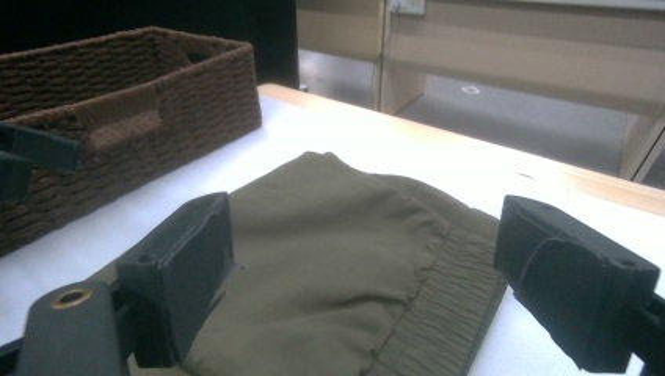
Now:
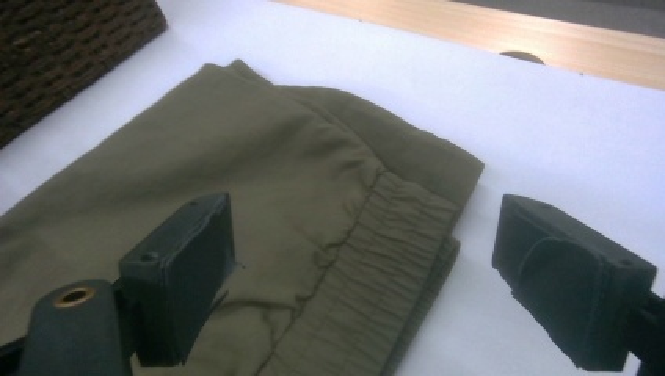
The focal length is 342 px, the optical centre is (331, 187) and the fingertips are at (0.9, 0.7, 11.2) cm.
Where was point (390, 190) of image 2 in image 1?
[460, 237]
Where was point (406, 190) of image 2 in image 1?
[472, 237]
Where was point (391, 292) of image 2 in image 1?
[469, 299]
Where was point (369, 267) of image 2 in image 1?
[451, 283]
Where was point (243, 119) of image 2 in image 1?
[347, 188]
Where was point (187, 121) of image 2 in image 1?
[301, 185]
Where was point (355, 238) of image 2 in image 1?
[439, 266]
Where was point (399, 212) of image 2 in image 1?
[468, 251]
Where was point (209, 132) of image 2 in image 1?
[321, 193]
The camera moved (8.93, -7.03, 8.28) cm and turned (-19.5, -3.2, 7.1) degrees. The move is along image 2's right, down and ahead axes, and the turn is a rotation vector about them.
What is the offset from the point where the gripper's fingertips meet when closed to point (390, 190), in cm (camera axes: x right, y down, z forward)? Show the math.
Same point in image 1: (460, 237)
Lens distortion: small
Corrected for the turn = (460, 237) rotated by (19.5, 3.2, -7.1) degrees = (483, 101)
Parallax in x = 483 - 390 = 93 px
Pixels from centre = 483 - 331 = 152 px
Depth = (focal length * move right - pixels from centre * move ahead) / parallax = (342 * 8.93 - 152 * 8.28) / 93 = (3054.06 - 1258.56) / 93 = 1795.5 / 93 = 19.3 cm
Right of the camera = (x - centre x) * depth / focal length = (390 - 331) * 19.3 / 342 = 3.3 cm
Down from the camera = (y - centre y) * depth / focal length = (190 - 187) * 19.3 / 342 = 0.2 cm
Offset = (right, down, depth) - fingertips = (3.3, 0.2, 19.3) - (0.9, 0.7, 11.2) = (2.4, -0.5, 8.1) cm
Between the fingers? no
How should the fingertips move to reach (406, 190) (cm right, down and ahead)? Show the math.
Same point in image 1: (472, 237)
Lens distortion: small
Corrected for the turn = (472, 237) rotated by (19.5, 3.2, -7.1) degrees = (496, 99)
Parallax in y = 99 - 190 = -91 px
Pixels from centre = 99 - 187 = -88 px
Depth = (focal length * move down - pixels from centre * move ahead) / parallax = (342 * (-7.03) - (-88) * 8.28) / (-91) = (-2404.26 - (-728.64)) / (-91) = -1675.62 / (-91) = 18.4 cm
Right of the camera = (x - centre x) * depth / focal length = (406 - 331) * 18.4 / 342 = 4.0 cm
Down from the camera = (y - centre y) * depth / focal length = (190 - 187) * 18.4 / 342 = 0.2 cm
Offset = (right, down, depth) - fingertips = (4.0, 0.2, 18.4) - (0.9, 0.7, 11.2) = (3.1, -0.5, 7.2) cm
Between the fingers? no
